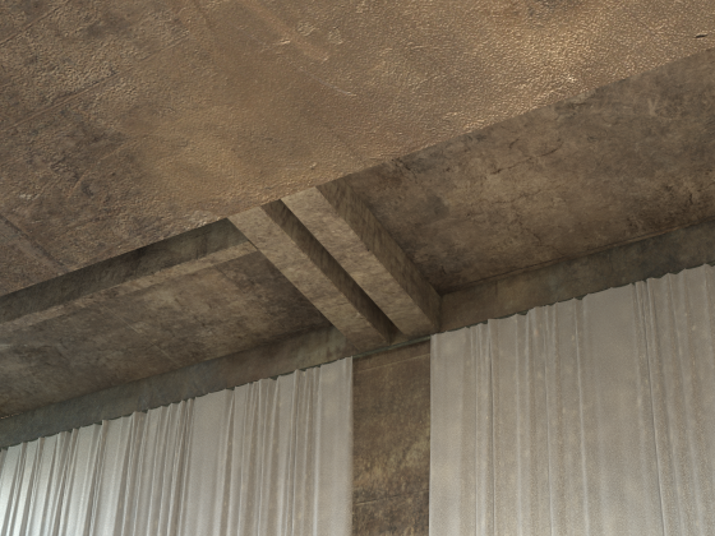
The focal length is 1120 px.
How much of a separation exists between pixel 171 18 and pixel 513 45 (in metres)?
1.03

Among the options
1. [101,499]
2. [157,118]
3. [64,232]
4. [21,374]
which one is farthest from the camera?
[21,374]

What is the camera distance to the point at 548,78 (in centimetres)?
365

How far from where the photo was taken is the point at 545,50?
3.55 meters

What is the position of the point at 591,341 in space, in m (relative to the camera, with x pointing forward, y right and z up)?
(12.56, 2.59, -0.82)

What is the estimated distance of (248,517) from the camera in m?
13.6

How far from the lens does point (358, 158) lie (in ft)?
13.0

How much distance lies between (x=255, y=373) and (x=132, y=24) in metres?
11.8

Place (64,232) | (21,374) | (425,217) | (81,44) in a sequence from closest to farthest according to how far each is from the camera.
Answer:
(81,44) → (64,232) → (425,217) → (21,374)

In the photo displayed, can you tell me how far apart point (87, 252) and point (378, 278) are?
8.70 meters

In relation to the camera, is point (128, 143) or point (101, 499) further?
point (101, 499)

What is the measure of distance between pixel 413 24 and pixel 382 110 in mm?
364

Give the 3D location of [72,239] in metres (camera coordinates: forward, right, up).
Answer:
(4.37, -1.10, 0.11)

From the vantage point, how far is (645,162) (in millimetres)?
12167

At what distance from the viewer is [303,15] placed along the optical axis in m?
3.47

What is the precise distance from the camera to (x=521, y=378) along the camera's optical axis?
41.7 ft

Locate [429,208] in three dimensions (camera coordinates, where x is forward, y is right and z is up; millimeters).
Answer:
(12865, 804, 644)

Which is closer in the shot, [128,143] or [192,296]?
[128,143]

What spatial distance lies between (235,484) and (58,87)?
10771 millimetres

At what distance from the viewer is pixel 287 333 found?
15040mm

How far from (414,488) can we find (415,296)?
2.29 m

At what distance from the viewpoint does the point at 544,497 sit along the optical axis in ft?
38.7

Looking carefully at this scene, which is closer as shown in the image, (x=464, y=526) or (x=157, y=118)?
(x=157, y=118)
